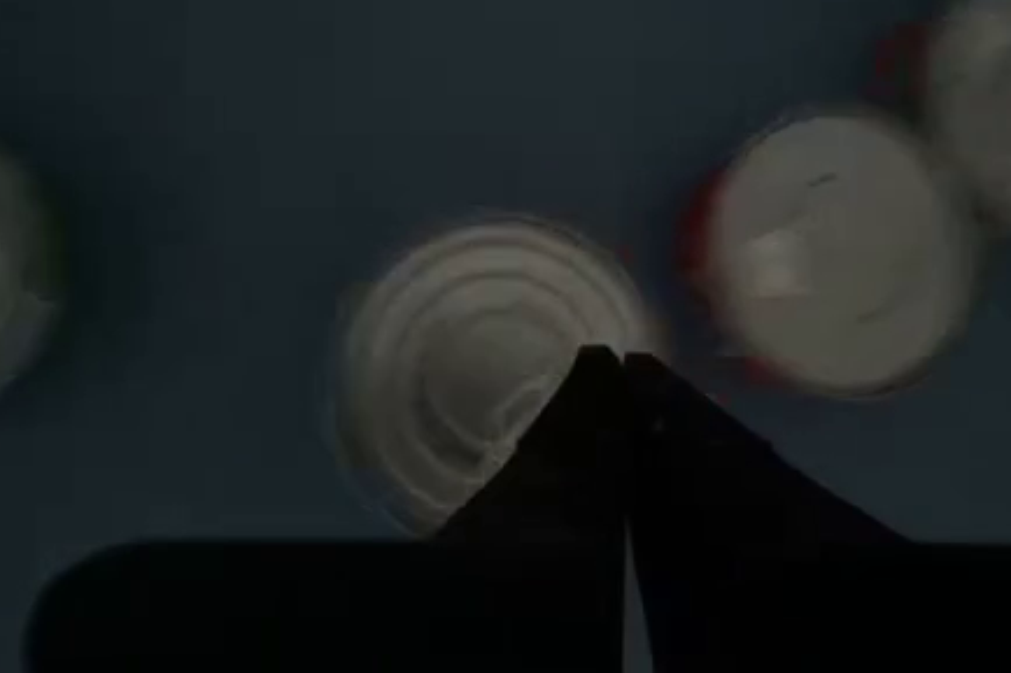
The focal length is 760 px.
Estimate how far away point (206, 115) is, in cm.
21.0
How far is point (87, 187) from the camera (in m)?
0.202
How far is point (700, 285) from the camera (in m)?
0.223
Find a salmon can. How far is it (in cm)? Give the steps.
Position in the image: (830, 231)
Opposite edges: (737, 157), (935, 355)
Size in the image = √((935 - 737)² + (355 - 157)²) = 280 px
Actual size ≈ 8.1 cm
Distance from the camera = focal length · actual size / size in the image = 760 · 8.1 / 280 = 22.0 cm
